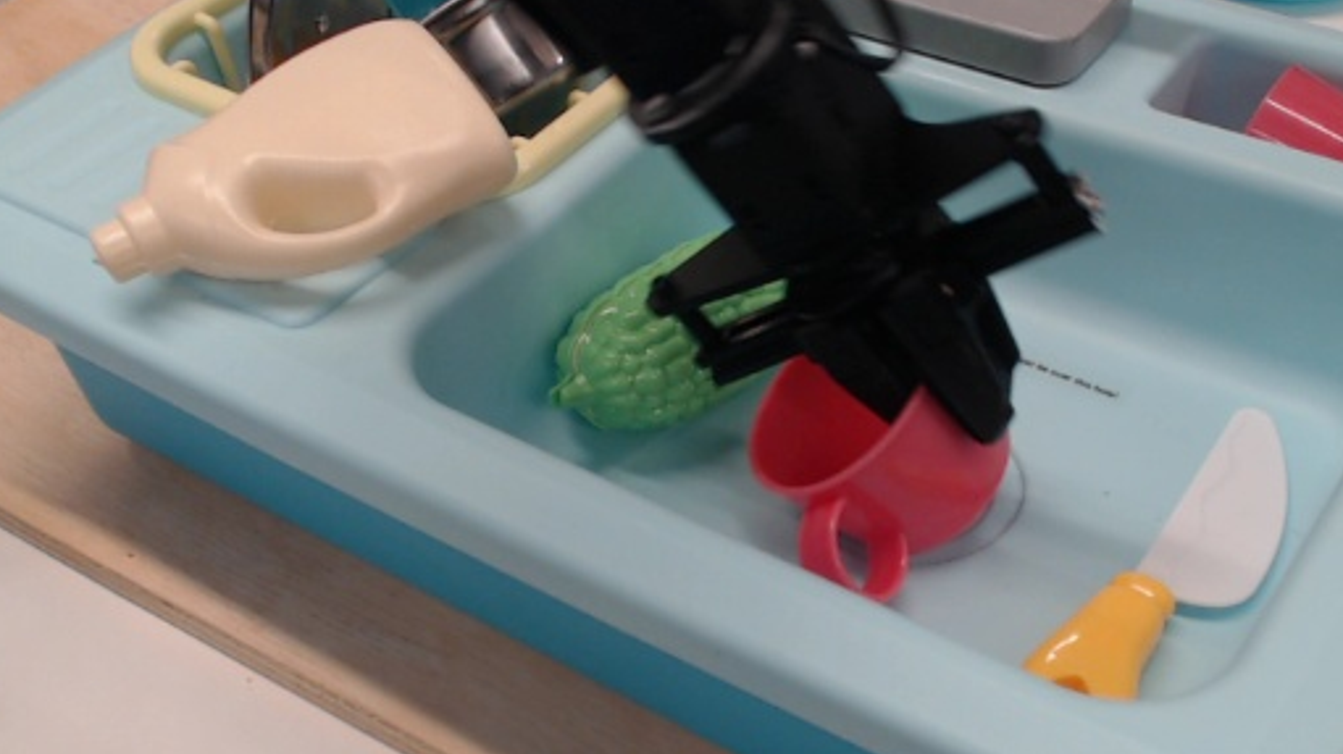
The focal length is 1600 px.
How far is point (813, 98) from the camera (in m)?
0.322
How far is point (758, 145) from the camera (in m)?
0.319
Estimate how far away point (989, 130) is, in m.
0.325
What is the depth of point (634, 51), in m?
0.305
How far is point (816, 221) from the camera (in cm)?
33.1
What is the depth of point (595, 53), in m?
0.307
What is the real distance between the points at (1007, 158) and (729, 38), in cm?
6.0
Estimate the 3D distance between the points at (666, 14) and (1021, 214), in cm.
8.4
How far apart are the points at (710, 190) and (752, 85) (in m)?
0.031
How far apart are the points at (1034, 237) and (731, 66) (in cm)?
7.4
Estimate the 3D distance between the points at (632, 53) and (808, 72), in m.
0.038
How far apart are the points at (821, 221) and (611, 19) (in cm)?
6.0
